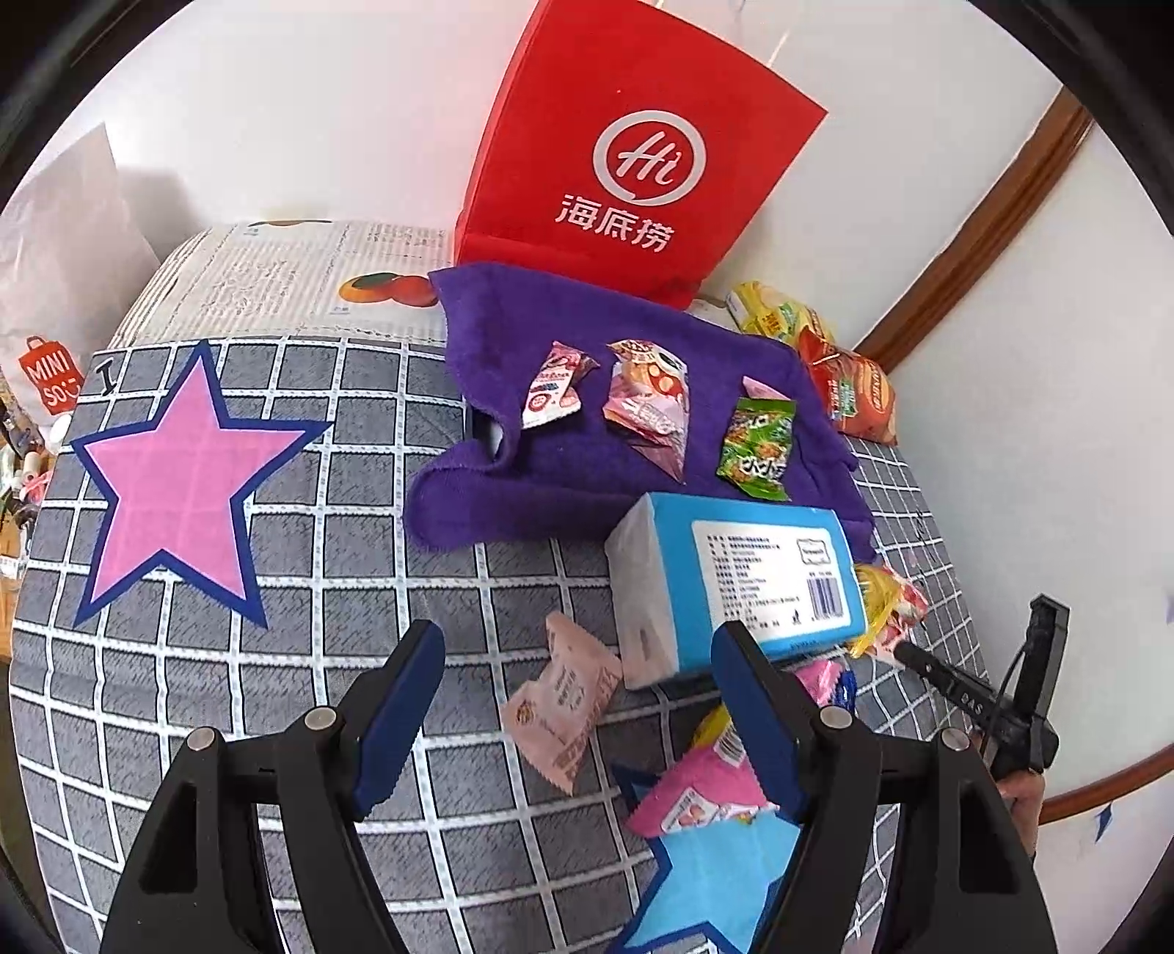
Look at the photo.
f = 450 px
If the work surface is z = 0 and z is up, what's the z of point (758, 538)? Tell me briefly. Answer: Its height is 5.7 cm.
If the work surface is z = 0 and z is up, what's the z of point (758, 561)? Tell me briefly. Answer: Its height is 5.7 cm.
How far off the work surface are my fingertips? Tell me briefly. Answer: The drop is 9.1 cm.
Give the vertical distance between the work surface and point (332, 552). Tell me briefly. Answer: Its height is 0.0 cm.
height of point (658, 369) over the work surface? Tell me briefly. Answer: It's 5.6 cm up.
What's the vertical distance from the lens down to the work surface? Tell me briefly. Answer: It's 21.2 cm up.
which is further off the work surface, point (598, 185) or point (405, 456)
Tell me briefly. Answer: Point (598, 185) is higher.
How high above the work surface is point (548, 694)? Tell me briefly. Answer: Its height is 2.8 cm.
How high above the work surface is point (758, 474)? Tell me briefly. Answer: It's 2.2 cm up.
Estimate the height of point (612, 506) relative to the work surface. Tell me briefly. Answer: Its height is 3.1 cm.
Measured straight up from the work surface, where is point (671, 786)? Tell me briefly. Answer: Its height is 2.4 cm.
